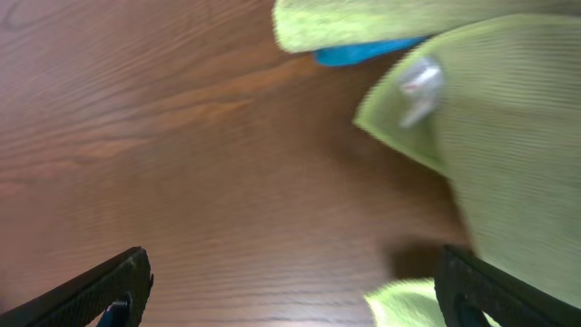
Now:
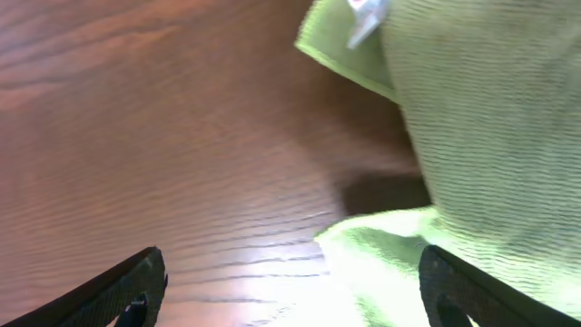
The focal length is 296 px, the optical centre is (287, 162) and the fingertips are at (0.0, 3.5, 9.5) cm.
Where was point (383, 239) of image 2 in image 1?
[434, 309]
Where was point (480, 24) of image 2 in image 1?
[527, 115]
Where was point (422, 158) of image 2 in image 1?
[474, 231]
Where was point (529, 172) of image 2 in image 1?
out of view
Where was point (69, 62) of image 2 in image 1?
[159, 122]
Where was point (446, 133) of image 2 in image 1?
[497, 208]
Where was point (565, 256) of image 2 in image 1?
out of view
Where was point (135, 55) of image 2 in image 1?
[214, 121]
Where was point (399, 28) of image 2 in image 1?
[450, 114]
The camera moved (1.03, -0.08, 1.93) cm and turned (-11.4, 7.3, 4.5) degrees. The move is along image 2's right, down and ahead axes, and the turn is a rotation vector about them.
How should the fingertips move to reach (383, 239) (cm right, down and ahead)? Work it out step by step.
Same point in image 1: (434, 309)
Lens distortion: small, but the parallax is too slight for a reliable depth
Depth ≈ 13.7 cm
Right of the camera = (x - centre x) × depth / focal length = (383 - 287) × 13.7 / 296 = 4.4 cm
Down from the camera = (y - centre y) × depth / focal length = (239 - 162) × 13.7 / 296 = 3.6 cm
Offset = (right, down, depth) - fingertips = (4.4, 3.6, 13.7) - (0.0, 3.5, 9.5) = (4.4, 0.1, 4.2) cm
Would the fingertips close on that exact spot? no
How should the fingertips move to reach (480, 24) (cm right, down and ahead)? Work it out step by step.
Same point in image 1: (527, 115)
Lens distortion: small
With the camera's turn undone = (527, 115) rotated by (11.4, -7.3, -4.5) degrees = (475, 42)
Parallax in y = 42 - 24 = 18 px
Pixels from centre = 42 - 162 = -120 px
Depth = (focal length × move down - pixels from centre × move ahead) / parallax = (296 × (-0.08) - (-120) × 1.93) / 18 = (-23.68 - (-231.6)) / 18 = 207.92 / 18 = 11.6 cm
Right of the camera ≈ 7.7 cm
Down from the camera ≈ -5.5 cm
Offset = (right, down, depth) - fingertips = (7.7, -5.5, 11.6) - (0.0, 3.5, 9.5) = (7.7, -9.0, 2.1) cm
Would the fingertips close on that exact spot? no
